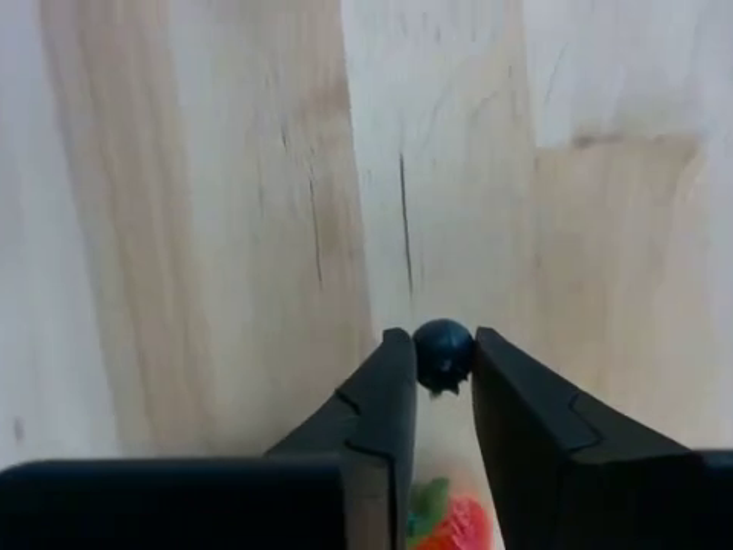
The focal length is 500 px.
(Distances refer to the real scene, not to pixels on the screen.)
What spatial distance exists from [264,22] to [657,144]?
10.5 cm

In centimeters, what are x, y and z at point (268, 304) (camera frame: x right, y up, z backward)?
(-2.5, -0.8, -13.2)

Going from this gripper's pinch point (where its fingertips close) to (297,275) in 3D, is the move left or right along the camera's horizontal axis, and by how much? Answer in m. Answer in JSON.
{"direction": "left", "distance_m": 0.037}

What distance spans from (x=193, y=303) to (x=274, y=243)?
0.087ft

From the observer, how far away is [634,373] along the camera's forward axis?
0.13 m

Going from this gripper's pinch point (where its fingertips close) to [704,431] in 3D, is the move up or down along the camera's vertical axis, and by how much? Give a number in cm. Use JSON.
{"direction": "down", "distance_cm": 2.4}

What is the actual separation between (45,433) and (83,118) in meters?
0.08

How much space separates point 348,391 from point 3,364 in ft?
0.37

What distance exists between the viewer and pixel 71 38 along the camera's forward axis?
5.19 inches

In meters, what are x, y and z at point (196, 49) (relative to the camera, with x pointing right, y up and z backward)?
(-0.043, 0.057, -0.130)

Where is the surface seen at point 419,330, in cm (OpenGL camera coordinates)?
(1.2, -1.2, -11.0)

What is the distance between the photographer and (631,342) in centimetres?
12.6

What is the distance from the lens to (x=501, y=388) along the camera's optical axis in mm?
85

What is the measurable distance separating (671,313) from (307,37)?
4.63 inches

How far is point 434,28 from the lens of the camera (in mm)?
124

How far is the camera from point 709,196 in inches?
4.78

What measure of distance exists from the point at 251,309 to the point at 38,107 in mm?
75

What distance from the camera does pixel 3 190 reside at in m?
0.14

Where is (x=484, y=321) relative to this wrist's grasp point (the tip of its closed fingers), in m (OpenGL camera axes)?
(0.012, 0.006, -0.020)

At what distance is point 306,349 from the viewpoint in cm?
13.2

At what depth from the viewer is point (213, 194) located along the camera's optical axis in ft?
0.43

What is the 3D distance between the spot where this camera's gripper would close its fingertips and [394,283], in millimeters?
29
